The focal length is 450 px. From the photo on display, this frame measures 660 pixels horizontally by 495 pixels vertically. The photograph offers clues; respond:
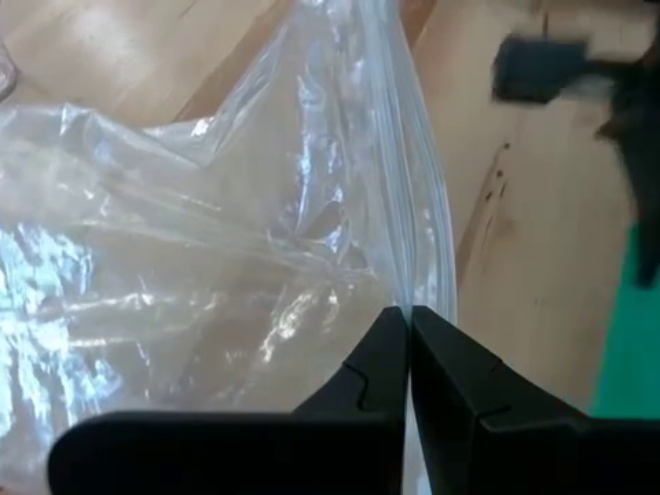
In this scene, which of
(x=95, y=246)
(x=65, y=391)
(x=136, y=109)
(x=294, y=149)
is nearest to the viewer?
(x=65, y=391)

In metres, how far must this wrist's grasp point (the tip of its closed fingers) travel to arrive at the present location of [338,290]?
0.139

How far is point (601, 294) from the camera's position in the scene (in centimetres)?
24.4

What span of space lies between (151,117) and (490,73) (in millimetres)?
259

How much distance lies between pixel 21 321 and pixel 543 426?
273 mm

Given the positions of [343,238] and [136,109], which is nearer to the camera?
[343,238]

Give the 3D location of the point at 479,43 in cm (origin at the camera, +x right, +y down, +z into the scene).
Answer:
(12.6, -17.2, 36.8)

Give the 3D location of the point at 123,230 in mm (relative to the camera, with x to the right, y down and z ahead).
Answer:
(-119, -10, 266)

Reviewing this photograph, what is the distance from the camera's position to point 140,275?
25.3 centimetres

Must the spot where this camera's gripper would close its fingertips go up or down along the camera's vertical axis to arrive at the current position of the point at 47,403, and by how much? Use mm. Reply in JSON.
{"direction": "down", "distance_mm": 55}

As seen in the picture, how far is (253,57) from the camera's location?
1.181 feet

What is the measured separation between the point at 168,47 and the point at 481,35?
10.28 inches

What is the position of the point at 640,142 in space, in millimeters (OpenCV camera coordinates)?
(128, -44, 175)

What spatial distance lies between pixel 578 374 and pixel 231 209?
215 millimetres

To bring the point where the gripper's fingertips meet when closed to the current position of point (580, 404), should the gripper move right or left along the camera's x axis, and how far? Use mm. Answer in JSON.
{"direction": "right", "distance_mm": 108}

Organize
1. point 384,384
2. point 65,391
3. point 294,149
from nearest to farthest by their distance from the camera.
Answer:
point 384,384 → point 65,391 → point 294,149

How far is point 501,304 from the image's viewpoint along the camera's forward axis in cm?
24.3

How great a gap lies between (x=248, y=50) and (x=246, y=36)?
18 mm

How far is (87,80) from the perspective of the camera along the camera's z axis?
0.348 meters

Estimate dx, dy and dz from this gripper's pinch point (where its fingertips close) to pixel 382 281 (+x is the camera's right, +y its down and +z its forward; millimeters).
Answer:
(12, -1, 140)

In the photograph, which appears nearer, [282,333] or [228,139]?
[282,333]

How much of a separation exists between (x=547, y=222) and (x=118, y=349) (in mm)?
256

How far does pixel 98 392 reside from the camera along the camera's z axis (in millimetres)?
224

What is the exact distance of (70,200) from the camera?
277mm

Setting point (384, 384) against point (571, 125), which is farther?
point (571, 125)

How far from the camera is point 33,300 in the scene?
0.248 meters

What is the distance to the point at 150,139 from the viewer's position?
306 mm
